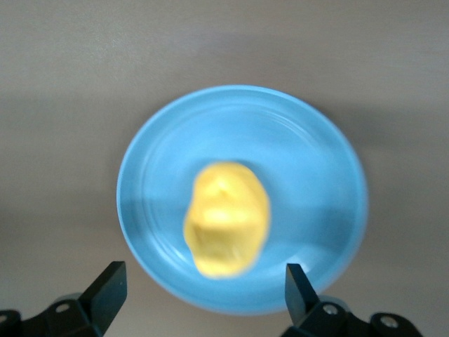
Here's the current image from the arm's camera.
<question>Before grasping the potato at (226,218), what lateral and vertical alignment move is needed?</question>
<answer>11 millimeters right, 23 millimeters up</answer>
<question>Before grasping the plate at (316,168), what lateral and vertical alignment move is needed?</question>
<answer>83 millimeters right, 54 millimeters up</answer>
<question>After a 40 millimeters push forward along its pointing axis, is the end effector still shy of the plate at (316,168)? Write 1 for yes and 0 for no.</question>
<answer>1</answer>
